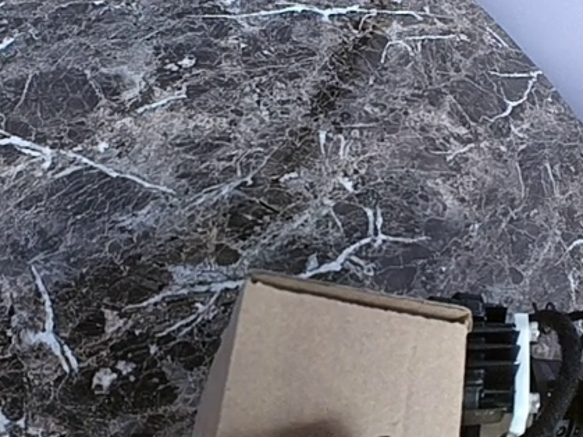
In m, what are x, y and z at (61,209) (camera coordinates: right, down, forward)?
(-0.149, -0.006, 0.285)

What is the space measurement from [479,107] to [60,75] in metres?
0.402

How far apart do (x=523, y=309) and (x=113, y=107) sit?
14.43 inches

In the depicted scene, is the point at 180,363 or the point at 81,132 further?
the point at 81,132

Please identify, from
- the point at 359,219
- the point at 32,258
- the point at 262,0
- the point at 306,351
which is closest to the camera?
the point at 306,351

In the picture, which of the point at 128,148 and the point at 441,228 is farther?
the point at 441,228

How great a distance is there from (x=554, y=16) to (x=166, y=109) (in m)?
0.557

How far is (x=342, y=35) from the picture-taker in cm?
45.2

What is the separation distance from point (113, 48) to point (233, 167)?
5.86 inches

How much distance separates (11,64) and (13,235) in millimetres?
153

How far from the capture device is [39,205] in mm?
281

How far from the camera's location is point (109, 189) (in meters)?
0.302

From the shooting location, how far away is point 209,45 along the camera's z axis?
0.390 meters

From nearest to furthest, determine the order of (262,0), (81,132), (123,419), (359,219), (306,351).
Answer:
1. (306,351)
2. (123,419)
3. (81,132)
4. (359,219)
5. (262,0)

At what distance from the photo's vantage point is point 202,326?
282 millimetres

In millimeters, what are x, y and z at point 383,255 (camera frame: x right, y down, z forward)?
(67, 27, 346)

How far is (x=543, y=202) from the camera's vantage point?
0.435m

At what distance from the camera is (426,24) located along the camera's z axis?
514mm

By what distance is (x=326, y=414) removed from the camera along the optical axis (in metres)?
0.108

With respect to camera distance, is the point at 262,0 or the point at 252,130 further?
the point at 262,0

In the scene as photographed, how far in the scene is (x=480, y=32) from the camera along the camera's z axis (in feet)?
1.806

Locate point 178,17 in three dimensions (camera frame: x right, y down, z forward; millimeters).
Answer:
(-100, -182, 397)

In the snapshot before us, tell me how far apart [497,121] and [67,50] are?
0.422 meters
